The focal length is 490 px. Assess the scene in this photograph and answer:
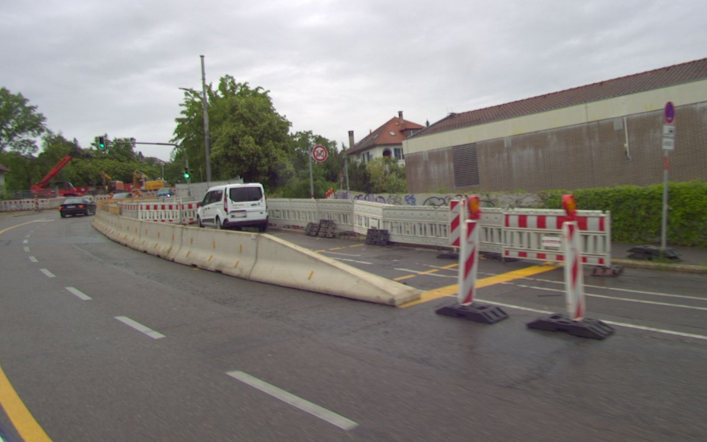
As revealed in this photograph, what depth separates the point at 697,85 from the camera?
17103 mm

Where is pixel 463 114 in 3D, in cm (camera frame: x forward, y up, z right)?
(3058, 666, 710)

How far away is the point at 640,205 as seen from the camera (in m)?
10.7

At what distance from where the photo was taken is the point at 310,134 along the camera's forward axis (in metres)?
70.8

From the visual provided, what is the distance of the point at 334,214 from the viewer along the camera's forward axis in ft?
52.5

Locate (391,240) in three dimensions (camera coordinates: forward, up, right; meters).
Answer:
(13.41, -0.51, 1.06)

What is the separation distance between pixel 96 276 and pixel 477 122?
2069 cm

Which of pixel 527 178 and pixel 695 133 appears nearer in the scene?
pixel 695 133

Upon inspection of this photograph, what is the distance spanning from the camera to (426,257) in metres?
11.4

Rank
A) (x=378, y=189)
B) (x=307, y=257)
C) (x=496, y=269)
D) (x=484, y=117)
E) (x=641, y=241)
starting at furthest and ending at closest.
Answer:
(x=378, y=189), (x=484, y=117), (x=641, y=241), (x=496, y=269), (x=307, y=257)

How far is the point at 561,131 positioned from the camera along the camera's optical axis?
68.6 feet

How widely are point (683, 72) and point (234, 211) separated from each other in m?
19.8

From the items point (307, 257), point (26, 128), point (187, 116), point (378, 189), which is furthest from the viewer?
point (26, 128)

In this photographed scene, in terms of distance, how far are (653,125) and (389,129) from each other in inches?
1994

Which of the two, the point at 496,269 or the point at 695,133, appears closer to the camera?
the point at 496,269

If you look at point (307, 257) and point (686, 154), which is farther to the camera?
point (686, 154)

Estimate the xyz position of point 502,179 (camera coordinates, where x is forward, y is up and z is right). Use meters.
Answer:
(23.17, 1.97, 7.25)

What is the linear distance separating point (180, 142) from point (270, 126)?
19981mm

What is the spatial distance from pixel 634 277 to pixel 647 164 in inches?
491

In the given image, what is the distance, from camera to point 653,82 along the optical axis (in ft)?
65.7

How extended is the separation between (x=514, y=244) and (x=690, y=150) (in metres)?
12.4

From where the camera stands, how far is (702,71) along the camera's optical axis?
18.8 meters

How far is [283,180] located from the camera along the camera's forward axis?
33.9m
